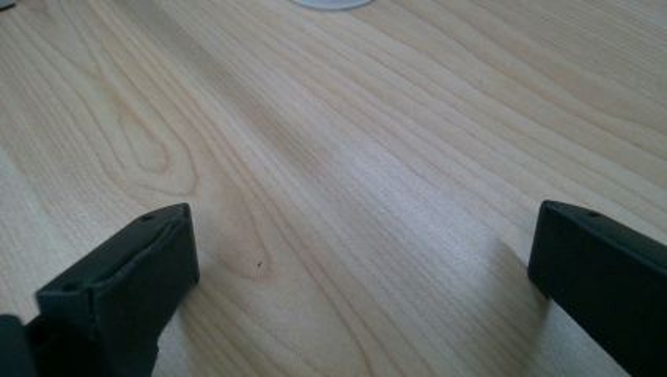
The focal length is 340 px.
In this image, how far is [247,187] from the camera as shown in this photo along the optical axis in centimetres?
10.8

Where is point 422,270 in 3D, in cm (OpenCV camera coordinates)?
(2.5, 2.3, 9.6)

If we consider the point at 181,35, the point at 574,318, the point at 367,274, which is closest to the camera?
the point at 574,318

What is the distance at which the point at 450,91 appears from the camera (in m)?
0.126

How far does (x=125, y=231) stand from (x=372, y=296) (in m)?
0.062

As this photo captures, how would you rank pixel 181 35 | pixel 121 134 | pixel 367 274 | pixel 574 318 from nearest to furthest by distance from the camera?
pixel 574 318 → pixel 367 274 → pixel 121 134 → pixel 181 35

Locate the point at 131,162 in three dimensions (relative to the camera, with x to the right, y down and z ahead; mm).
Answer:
(-67, -8, 112)

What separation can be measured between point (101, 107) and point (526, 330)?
154 millimetres

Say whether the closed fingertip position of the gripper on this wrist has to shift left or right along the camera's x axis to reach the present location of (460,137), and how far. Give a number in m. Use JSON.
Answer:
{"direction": "right", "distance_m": 0.035}

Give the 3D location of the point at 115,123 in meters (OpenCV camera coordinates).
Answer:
(-0.077, -0.023, 0.120)

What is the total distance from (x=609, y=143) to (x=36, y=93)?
205 millimetres

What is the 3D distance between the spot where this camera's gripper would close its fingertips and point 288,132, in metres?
0.036

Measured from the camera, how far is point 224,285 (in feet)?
0.310

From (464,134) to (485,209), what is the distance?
0.028 meters

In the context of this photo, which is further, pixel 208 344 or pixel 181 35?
pixel 181 35

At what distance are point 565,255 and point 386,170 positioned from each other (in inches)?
2.12

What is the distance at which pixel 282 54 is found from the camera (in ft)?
0.443

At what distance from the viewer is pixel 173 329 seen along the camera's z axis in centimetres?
8.9

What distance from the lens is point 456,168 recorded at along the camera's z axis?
0.111 metres

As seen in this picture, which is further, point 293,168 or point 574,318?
point 293,168

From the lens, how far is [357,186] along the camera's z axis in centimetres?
10.8

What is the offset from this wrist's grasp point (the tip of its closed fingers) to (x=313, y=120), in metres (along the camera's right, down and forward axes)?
(-0.016, -0.030, 0.008)

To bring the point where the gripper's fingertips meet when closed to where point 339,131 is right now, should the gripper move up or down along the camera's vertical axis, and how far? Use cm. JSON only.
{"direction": "up", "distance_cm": 2.6}

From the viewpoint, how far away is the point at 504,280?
95 millimetres

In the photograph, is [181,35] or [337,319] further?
[181,35]

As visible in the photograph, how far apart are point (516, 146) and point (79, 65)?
0.166 meters

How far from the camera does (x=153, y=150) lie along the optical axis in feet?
0.376
